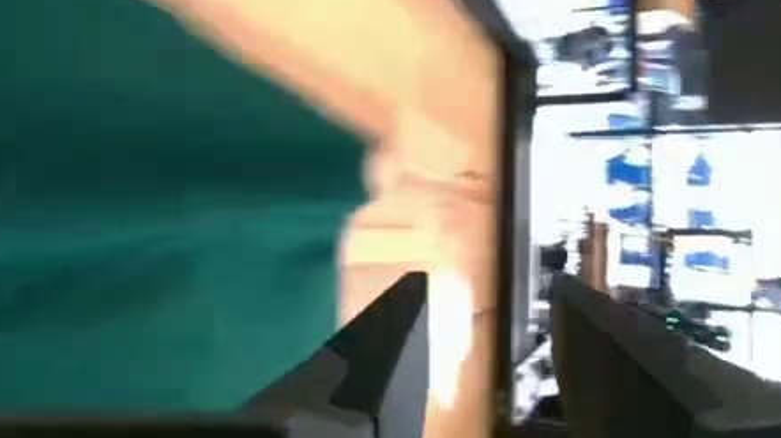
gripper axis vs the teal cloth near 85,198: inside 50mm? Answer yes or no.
no
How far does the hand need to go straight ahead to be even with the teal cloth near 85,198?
42mm
